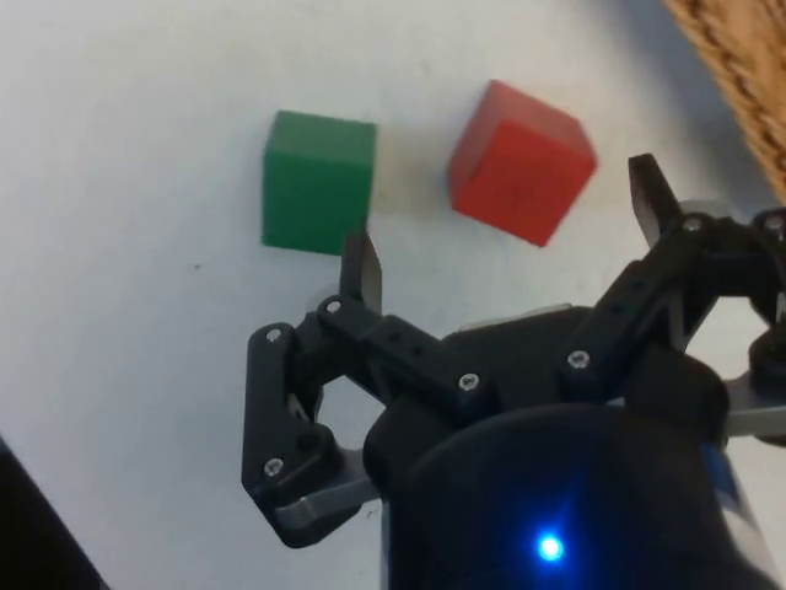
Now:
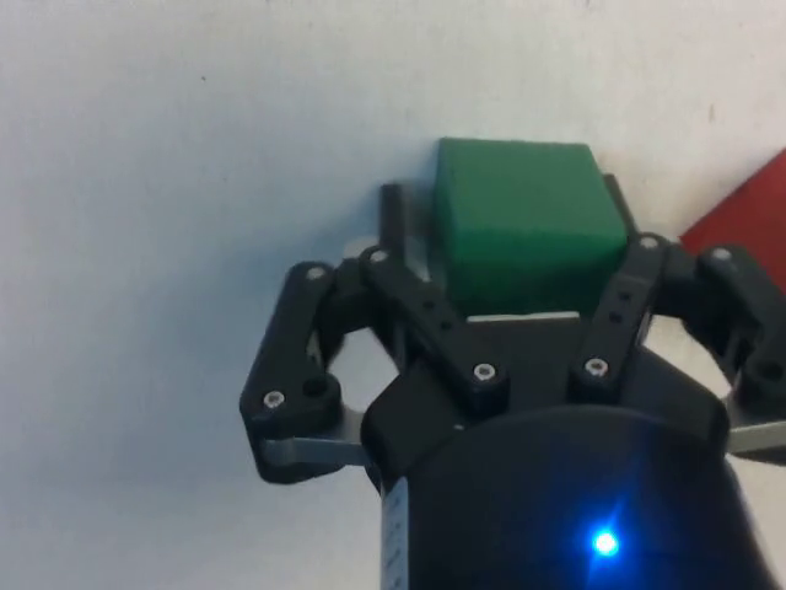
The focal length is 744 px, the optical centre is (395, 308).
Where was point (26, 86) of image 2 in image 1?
[3, 125]
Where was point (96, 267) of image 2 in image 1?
[70, 243]
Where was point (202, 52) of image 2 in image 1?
[94, 84]
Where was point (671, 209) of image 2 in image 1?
[430, 138]
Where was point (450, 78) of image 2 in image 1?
[245, 71]
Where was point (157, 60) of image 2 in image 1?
[71, 94]
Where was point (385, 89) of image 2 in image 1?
[208, 86]
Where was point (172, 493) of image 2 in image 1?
[167, 426]
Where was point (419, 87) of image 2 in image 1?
[229, 81]
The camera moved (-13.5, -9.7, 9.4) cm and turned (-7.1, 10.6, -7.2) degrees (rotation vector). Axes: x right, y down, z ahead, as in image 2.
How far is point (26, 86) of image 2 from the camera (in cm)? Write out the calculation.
Same point in image 1: (3, 125)
Lens distortion: small
Without the rotation = (3, 125) rotated by (7.1, -10.6, 7.2) degrees = (-181, -75)
Shift in x = -181 - 26 = -207 px
Pixels from centre = -181 - 395 = -576 px
Depth = (focal length * move right - pixels from centre * move ahead) / shift = (744 * (-13.5) - (-576) * 9.4) / (-207) = (-10044 - (-5414.4)) / (-207) = -4629.6 / (-207) = 22.4 cm
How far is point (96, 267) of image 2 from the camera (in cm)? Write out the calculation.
Same point in image 1: (70, 243)
Lens distortion: small
Without the rotation = (70, 243) rotated by (7.1, -10.6, 7.2) degrees = (-102, 81)
Shift in x = -102 - 96 = -198 px
Pixels from centre = -102 - 395 = -497 px
Depth = (focal length * move right - pixels from centre * move ahead) / shift = (744 * (-13.5) - (-497) * 9.4) / (-198) = (-10044 - (-4671.8)) / (-198) = -5372.2 / (-198) = 27.1 cm
